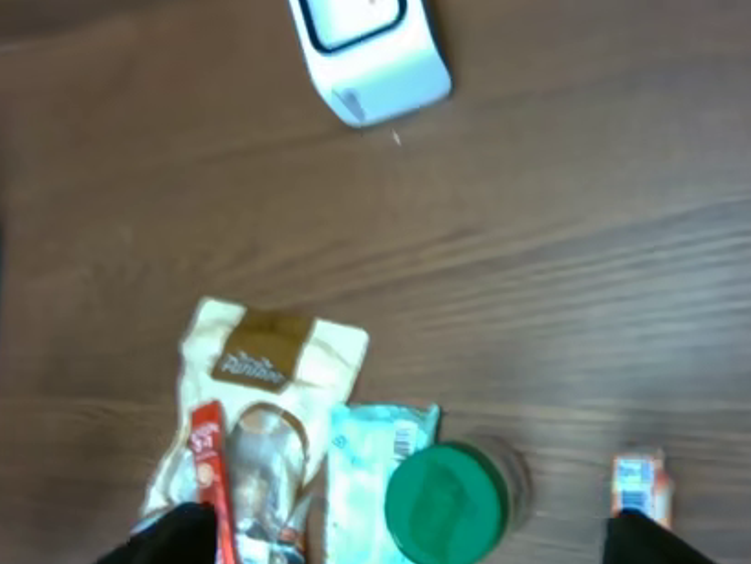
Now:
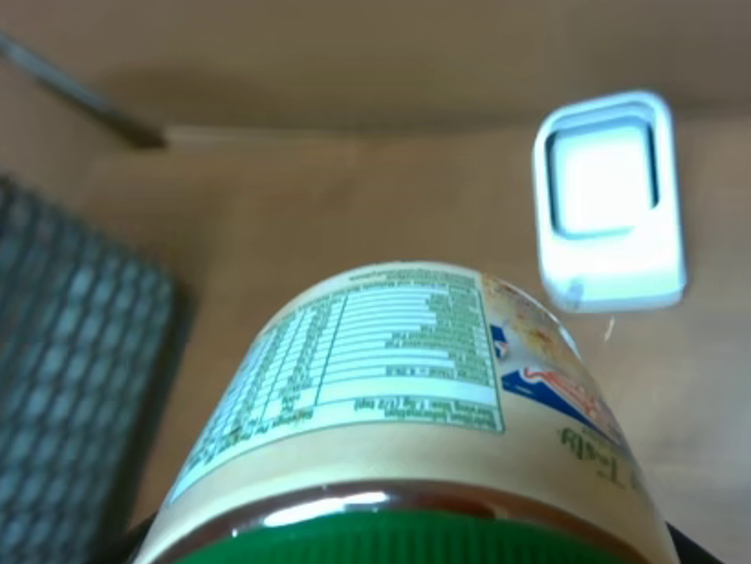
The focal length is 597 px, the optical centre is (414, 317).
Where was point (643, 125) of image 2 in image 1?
out of view
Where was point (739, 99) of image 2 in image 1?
out of view
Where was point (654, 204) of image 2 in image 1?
out of view
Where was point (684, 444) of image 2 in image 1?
[477, 225]
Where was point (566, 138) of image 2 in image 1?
out of view
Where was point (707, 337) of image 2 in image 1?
[483, 124]
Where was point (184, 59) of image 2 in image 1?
out of view
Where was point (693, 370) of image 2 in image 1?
[475, 157]
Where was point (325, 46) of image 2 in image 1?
out of view
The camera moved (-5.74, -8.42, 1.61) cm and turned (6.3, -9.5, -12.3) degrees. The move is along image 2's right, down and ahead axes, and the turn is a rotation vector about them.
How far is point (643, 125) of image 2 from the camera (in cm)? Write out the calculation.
Same point in image 1: out of view, so can't triangulate
Depth ≈ 37.8 cm
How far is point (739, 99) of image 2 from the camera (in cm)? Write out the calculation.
Same point in image 1: out of view, so can't triangulate
Depth ≈ 43.2 cm
